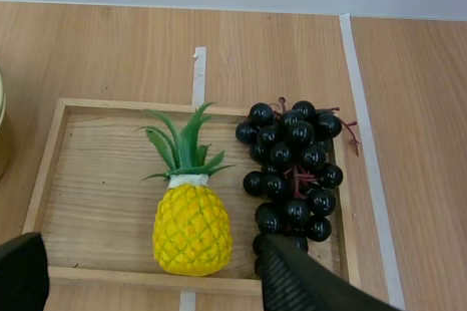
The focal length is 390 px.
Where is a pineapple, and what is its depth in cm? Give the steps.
Pixel: (191, 229)
Opposite edges: (183, 127), (195, 274)
Apparent span = √((195 − 183)² + (274 − 127)²) = 147 px
True span ≈ 10.7 cm
Distance = focal length × true span / apparent span = 390 × 10.7 / 147 = 28.4 cm
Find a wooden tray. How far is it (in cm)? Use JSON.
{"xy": [91, 209], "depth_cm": 32.9}
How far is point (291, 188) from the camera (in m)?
0.31
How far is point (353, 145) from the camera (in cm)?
36.8
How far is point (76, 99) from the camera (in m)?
0.36
